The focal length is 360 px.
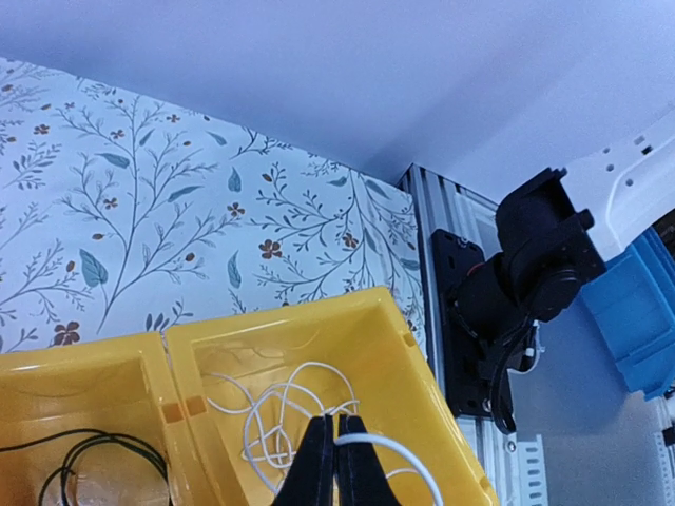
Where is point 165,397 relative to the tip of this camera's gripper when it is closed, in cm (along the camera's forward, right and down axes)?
(2.2, -6.3, 0.4)

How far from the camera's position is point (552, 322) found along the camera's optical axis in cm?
38.0

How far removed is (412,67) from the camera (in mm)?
361

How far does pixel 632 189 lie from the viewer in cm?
16.9

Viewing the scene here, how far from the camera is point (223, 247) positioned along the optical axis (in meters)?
0.262

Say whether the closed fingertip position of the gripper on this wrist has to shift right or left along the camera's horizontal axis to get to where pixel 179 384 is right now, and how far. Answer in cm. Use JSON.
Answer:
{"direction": "left", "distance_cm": 5.8}

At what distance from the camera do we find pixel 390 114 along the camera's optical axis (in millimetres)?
406

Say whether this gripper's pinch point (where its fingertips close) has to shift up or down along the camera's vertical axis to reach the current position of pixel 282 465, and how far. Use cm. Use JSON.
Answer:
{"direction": "down", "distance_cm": 7.3}

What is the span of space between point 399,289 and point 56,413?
273 millimetres

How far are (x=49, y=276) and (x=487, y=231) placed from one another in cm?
46.1

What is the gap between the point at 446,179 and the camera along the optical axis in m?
0.473

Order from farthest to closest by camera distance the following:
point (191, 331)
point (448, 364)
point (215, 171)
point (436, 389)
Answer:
point (215, 171) → point (448, 364) → point (436, 389) → point (191, 331)

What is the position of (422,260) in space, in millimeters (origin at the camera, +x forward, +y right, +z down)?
(352, 88, 13)

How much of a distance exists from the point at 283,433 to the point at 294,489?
0.480 ft

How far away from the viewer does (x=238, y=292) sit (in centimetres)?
24.4

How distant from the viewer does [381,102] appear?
0.396 meters

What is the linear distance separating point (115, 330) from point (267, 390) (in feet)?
0.334

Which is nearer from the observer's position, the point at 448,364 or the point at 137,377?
the point at 137,377

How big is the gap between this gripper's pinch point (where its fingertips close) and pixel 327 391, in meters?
0.131

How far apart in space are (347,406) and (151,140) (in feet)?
0.918

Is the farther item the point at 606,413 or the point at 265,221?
the point at 606,413

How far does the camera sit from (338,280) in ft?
0.945

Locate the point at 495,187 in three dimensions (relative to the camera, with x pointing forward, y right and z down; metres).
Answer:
(0.484, 0.235, -0.089)

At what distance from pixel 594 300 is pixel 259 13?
1.841ft

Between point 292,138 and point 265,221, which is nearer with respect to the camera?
point 265,221

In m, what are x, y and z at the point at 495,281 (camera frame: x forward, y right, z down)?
(0.266, 0.128, 0.027)

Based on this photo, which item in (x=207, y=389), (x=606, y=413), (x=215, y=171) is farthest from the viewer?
(x=606, y=413)
